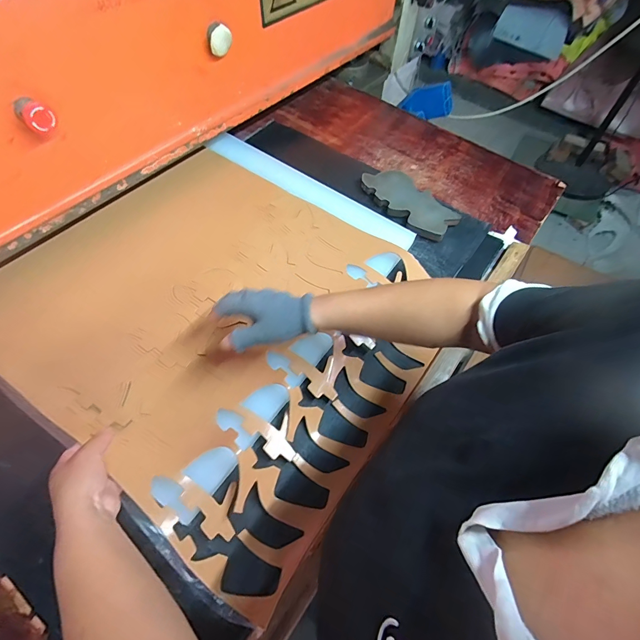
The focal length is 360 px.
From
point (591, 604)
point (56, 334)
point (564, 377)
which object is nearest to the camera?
point (591, 604)

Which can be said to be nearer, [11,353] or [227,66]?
[11,353]

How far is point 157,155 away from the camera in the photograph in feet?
2.171

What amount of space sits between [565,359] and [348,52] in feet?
3.095

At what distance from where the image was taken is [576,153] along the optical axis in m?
2.081

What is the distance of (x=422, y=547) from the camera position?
218 millimetres

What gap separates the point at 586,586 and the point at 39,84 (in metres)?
0.731

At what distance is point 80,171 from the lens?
572mm

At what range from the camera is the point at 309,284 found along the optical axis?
0.611 meters

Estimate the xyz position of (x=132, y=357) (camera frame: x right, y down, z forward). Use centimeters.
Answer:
(-27.1, 5.4, 52.4)

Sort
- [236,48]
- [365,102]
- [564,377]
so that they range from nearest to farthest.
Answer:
[564,377]
[236,48]
[365,102]

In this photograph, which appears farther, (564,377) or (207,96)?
(207,96)

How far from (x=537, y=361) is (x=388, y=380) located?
0.300m

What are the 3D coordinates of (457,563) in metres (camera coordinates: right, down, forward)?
(0.074, 0.132, 0.197)

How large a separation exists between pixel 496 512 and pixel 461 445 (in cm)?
5.2

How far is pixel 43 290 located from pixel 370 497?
0.641m

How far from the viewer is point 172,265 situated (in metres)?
0.613

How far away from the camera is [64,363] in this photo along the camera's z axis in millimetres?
514

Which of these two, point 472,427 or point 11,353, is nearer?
point 472,427

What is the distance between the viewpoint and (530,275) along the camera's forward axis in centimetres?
186.8

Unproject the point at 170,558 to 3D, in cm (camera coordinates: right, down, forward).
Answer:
(-16.1, 25.7, 39.0)

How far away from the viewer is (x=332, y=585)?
252 millimetres

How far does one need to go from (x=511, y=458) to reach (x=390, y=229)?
0.549 metres
